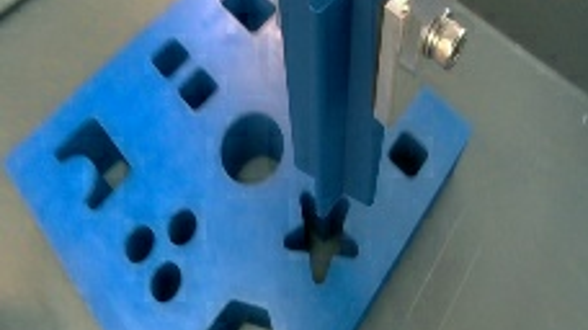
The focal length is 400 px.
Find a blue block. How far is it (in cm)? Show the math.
Location: (135, 184)
Endpoints: (112, 63), (355, 326)
Size in the image = √((355 − 112)² + (326 − 63)²) = 358 px
Actual size ≈ 22.7 cm
Distance from the camera = focal length × actual size / size in the image = 400 × 22.7 / 358 = 25.4 cm
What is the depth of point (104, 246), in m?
0.248
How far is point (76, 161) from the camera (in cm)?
27.0
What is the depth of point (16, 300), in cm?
28.3
